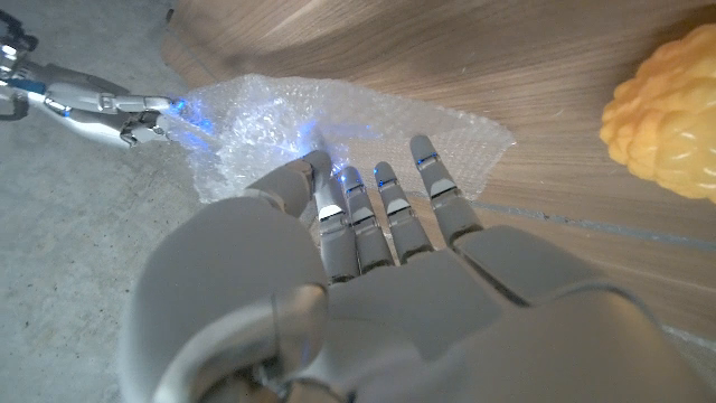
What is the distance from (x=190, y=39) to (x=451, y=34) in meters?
0.548

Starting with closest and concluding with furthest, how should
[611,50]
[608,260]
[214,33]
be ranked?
[611,50], [608,260], [214,33]

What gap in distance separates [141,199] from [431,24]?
0.884 m

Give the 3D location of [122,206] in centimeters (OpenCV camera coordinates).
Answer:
(-66.8, -0.5, 72.3)

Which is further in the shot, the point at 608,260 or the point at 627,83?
the point at 608,260

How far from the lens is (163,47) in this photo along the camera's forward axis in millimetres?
644

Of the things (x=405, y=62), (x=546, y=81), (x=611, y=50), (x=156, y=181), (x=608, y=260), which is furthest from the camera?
(x=156, y=181)

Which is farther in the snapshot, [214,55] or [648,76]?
[214,55]

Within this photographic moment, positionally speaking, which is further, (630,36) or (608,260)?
(608,260)

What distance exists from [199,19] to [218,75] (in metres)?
0.157

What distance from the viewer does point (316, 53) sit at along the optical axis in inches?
13.73

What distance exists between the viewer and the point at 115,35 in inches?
26.14

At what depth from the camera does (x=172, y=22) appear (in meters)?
0.507

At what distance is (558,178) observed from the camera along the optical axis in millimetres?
297

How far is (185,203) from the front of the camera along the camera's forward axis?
2.679ft

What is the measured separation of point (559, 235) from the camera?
1.251 feet

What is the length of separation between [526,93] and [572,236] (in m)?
0.248

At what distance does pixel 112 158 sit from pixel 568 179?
1011mm

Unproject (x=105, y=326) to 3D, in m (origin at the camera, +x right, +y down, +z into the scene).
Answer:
(-0.737, 0.324, 0.743)

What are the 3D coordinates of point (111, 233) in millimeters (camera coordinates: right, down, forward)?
(-696, 67, 718)

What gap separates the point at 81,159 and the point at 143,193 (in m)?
0.148

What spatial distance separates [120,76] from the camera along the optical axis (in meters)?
0.681

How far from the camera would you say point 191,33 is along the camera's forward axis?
1.623 ft
